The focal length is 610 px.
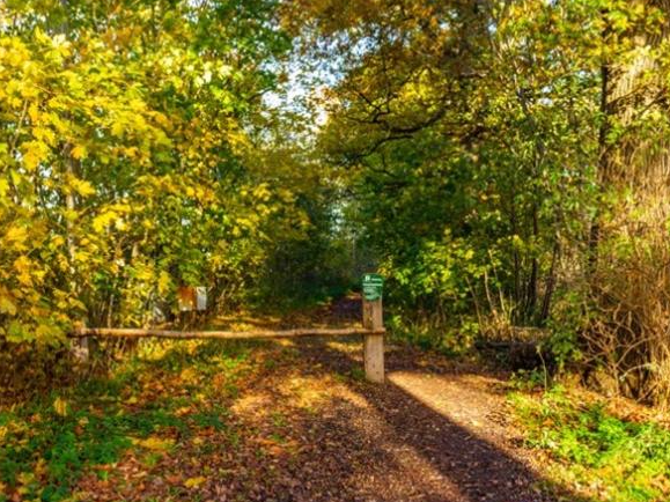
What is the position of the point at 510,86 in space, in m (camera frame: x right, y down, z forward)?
(2.97, -2.78, 10.22)

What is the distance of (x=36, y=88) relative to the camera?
14.2 ft

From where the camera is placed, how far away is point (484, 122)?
38.3 feet

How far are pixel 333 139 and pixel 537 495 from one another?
11920 millimetres

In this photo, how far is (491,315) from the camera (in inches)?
473

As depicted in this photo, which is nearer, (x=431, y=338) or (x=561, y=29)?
(x=561, y=29)

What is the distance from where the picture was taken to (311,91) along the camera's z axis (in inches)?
610

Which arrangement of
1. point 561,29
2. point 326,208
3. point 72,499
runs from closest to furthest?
point 72,499, point 561,29, point 326,208

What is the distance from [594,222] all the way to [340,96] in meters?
8.65

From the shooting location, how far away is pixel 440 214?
1222cm

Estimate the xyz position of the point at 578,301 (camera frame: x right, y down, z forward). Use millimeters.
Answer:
(3062, 633, 7531)

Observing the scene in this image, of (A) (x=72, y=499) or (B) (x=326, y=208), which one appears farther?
(B) (x=326, y=208)

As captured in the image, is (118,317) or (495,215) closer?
(118,317)

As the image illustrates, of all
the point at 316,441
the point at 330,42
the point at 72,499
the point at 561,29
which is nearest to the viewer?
the point at 72,499

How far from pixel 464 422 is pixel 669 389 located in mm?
2412

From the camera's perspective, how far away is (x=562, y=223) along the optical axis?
27.8 feet

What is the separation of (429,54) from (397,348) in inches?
252

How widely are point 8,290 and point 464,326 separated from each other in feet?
28.0

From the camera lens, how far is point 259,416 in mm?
6957

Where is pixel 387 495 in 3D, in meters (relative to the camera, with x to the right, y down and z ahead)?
(0.46, 2.15, 5.29)

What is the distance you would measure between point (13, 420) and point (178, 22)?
229 inches

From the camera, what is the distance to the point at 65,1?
27.1 feet

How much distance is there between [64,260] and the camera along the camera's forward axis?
668 centimetres
